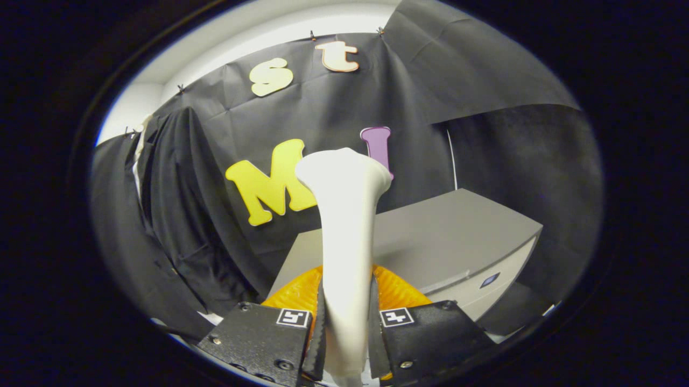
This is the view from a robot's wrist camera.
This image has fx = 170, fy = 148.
> what is distance of the white steamer at <344, 236> to the camera
In cm, please. Format: JSON
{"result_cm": 11.8}
> How much distance lies between the grey box at <452, 236> and the white steamer at <344, 236>, point to point (cm)? Format: JSON
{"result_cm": 24.7}
> Find the real distance, not the image one, between the spot at pixel <253, 292> and the spot at pixel <430, 100>. In cm, please. Format: JSON
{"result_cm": 90.9}
> The grey box at <452, 236> closer than the spot at pixel <417, 143>? Format: JSON
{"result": true}
